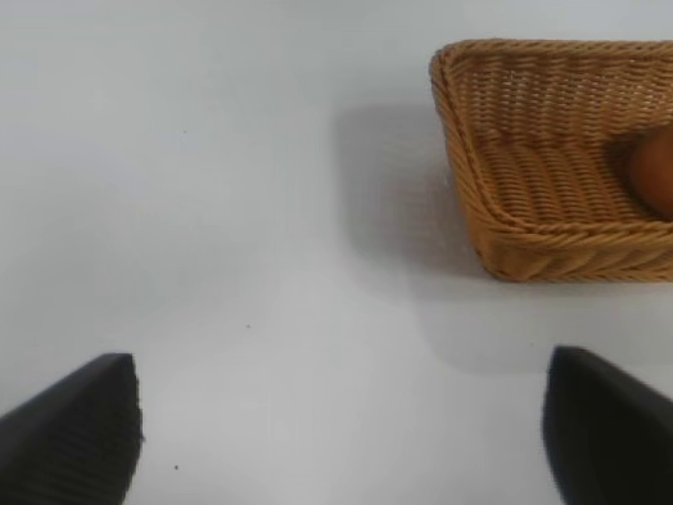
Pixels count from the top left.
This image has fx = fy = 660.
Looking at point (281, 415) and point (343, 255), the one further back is point (343, 255).
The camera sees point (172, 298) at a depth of 438 mm.
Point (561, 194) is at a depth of 493 mm.
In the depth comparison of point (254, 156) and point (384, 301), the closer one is point (384, 301).
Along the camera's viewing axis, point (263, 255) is 465 mm out.
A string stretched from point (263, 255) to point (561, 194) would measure 225 mm.
